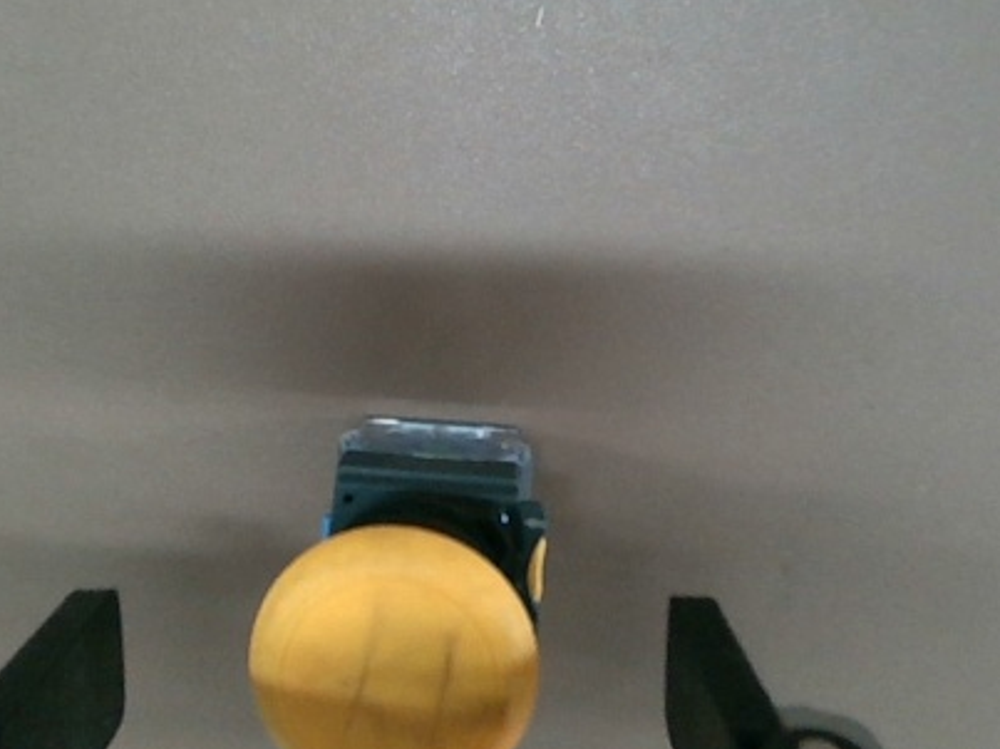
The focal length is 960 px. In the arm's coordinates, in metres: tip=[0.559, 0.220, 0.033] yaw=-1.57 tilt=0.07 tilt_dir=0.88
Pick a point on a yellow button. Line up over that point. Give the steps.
Yellow button: at (393, 665)
Spot straight below the gripper: (404, 623)
Gap right in the image: about 0.003 m
Gap up in the image: about 0.011 m (measured in the arm's xy plane; from this camera angle, the point appears below the landing spot)
Image right, in the arm's axes = (cos(yaw), sin(yaw)) = (cos(-1.57), sin(-1.57)) = (0.001, -1.000)
Image up, in the arm's axes = (-sin(yaw), cos(yaw)) = (1.000, 0.001)
Move = gap right * image right + gap up * image up = 0.003 * (0.001, -1.000) + 0.011 * (1.000, 0.001) = (0.011, -0.003) m
New position = tip + move = (0.559, 0.220) + (0.011, -0.003) = (0.570, 0.217) m
Length of the move = sqrt(0.011^2 + (-0.003)^2) = 0.011 m
Lined up before the move (within 0.02 m)? 0.011 < 0.02, so yes
